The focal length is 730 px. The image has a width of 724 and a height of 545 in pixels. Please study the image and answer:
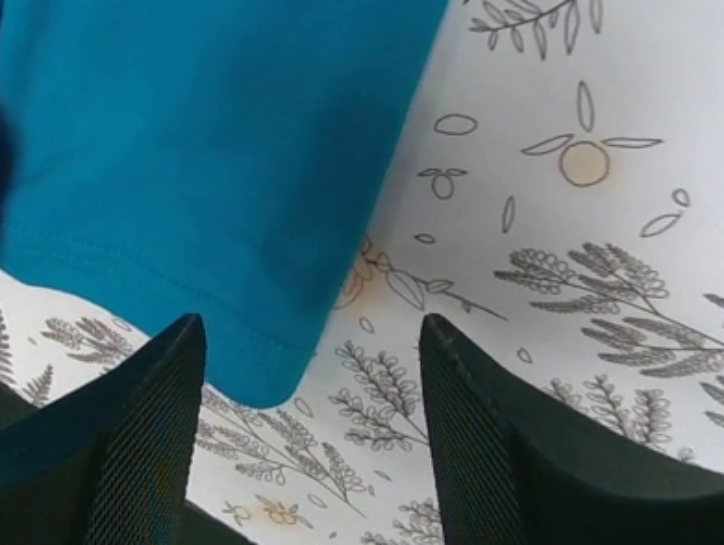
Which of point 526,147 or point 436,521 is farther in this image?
point 436,521

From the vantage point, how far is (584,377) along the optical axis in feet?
0.547

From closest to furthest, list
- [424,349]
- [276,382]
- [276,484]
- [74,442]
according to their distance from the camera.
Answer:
[74,442] → [424,349] → [276,382] → [276,484]

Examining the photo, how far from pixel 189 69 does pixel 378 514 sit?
0.136 metres

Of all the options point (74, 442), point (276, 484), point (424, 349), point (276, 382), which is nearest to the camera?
point (74, 442)

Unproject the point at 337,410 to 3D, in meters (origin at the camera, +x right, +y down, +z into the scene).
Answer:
(-0.007, 0.037, 0.197)

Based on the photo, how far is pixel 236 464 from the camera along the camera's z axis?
0.223m

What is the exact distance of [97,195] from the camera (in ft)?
0.589

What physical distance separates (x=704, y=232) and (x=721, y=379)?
0.035 metres

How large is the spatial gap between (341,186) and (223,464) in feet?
0.361

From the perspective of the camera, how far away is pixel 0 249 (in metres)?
0.194

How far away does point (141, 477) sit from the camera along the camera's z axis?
0.095 meters

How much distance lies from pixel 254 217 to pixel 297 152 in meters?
0.021

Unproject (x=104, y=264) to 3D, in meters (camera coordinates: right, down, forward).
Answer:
(-0.068, -0.002, 0.188)

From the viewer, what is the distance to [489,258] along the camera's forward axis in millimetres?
158

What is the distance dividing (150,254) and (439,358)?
0.091 meters

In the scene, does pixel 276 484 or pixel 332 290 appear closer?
pixel 332 290

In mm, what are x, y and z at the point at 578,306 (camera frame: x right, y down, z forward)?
(46, 7, 158)

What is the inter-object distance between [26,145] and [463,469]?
13.5 cm

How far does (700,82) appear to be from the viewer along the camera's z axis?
127 mm

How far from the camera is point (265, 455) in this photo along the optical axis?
0.217m

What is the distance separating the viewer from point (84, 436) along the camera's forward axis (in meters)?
0.084

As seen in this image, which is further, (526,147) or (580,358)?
(580,358)
